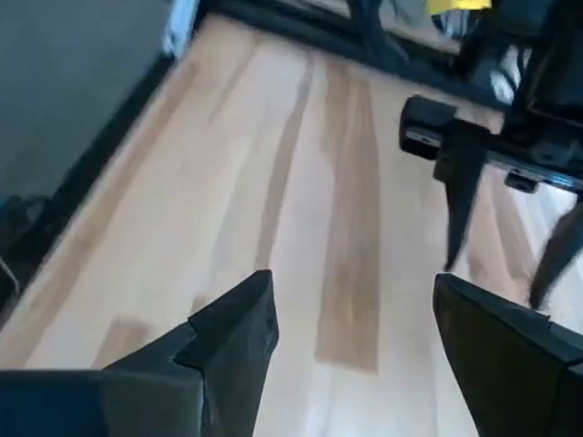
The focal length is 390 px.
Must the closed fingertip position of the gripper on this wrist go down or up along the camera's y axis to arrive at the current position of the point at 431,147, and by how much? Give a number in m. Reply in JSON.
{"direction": "up", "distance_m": 0.069}

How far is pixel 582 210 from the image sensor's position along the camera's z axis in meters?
0.217

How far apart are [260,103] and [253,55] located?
0.301 ft

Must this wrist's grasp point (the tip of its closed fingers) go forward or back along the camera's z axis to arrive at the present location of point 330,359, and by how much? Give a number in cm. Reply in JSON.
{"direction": "forward", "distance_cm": 15.8}

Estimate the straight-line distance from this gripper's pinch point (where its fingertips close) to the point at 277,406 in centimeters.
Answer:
16.6

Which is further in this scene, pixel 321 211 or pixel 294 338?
pixel 321 211

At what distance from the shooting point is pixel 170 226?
303mm

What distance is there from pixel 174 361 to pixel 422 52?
582 mm

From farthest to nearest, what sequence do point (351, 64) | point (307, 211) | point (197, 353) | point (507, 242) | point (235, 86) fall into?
1. point (351, 64)
2. point (235, 86)
3. point (507, 242)
4. point (307, 211)
5. point (197, 353)

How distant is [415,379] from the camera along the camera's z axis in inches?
10.66

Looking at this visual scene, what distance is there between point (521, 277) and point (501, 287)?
3.1 cm

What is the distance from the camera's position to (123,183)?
1.039ft

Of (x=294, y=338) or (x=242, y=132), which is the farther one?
(x=242, y=132)

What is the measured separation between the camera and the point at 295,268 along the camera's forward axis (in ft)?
0.999

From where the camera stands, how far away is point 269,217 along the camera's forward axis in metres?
0.330

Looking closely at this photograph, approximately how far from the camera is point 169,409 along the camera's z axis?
0.164 ft

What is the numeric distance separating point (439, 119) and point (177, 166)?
21.2 centimetres

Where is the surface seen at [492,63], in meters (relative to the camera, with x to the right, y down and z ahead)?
(0.265, -0.204, 0.500)

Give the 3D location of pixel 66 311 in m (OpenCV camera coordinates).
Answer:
(-0.136, 0.056, 0.248)

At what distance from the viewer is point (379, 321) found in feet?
0.961

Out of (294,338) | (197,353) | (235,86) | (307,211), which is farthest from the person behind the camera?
(235,86)

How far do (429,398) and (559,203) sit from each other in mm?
319

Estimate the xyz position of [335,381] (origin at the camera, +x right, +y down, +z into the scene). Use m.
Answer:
(0.030, 0.108, 0.258)

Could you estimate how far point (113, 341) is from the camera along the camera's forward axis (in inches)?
9.60

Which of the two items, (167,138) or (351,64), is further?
(351,64)

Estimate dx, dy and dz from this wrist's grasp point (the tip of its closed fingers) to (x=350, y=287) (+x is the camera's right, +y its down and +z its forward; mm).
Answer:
(28, 34, 198)

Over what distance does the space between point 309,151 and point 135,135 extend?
0.158m
